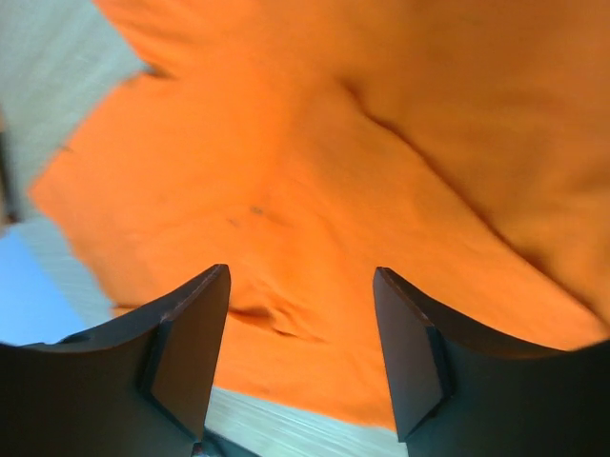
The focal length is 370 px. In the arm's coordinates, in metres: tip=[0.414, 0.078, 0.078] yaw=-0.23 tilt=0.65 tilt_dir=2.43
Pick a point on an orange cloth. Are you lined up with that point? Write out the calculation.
Orange cloth: pixel (306, 145)
Where the gripper would land if it went straight down: (365, 211)
Error right in the image ≈ -0.036 m
Error up in the image ≈ 0.027 m
Image right, in the arm's axes = (cos(yaw), sin(yaw)) = (cos(-0.23), sin(-0.23)) = (0.974, -0.228)
Image up, in the arm's axes = (-sin(yaw), cos(yaw)) = (0.228, 0.974)
Move = error right * image right + error up * image up = -0.036 * (0.974, -0.228) + 0.027 * (0.228, 0.974) = (-0.029, 0.035) m
Target = tip + move = (0.414, 0.078) + (-0.029, 0.035) = (0.385, 0.113) m
Distance to move = sqrt((-0.029)^2 + 0.035^2) = 0.045 m
Lined up (within 0.02 m)? 0.045 >= 0.02, so no
